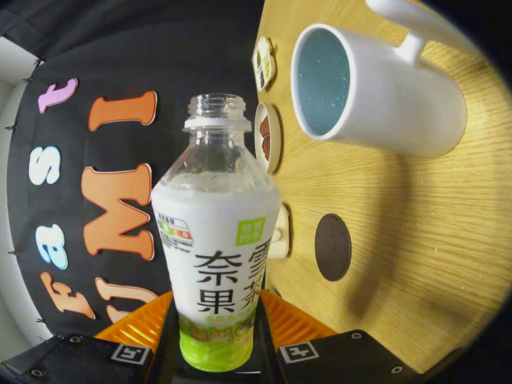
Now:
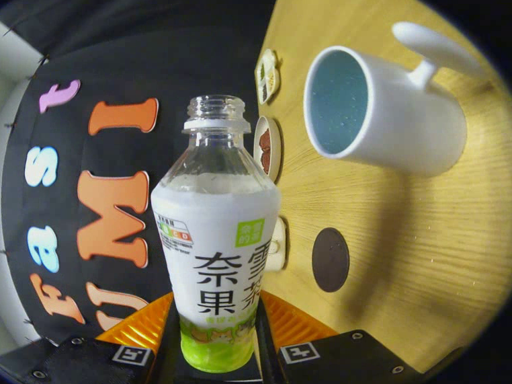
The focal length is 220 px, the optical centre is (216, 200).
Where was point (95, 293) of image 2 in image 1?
[104, 288]
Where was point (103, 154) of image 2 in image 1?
[104, 149]
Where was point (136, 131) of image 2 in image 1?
[136, 124]
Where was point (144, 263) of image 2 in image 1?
[150, 256]
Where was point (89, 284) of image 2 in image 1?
[97, 279]
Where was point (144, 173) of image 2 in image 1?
[146, 166]
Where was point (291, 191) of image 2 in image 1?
[292, 177]
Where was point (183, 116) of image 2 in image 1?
[183, 113]
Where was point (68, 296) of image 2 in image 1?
[78, 292]
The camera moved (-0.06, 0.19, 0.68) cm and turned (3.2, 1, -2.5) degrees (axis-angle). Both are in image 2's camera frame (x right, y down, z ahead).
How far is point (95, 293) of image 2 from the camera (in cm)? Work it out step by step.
Match in image 1: (104, 288)
Lens distortion: too large to triangulate
Estimated depth ≈ 69.6 cm
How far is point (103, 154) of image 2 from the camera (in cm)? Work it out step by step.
Match in image 1: (104, 149)
Lens distortion: too large to triangulate
Estimated depth ≈ 71.9 cm
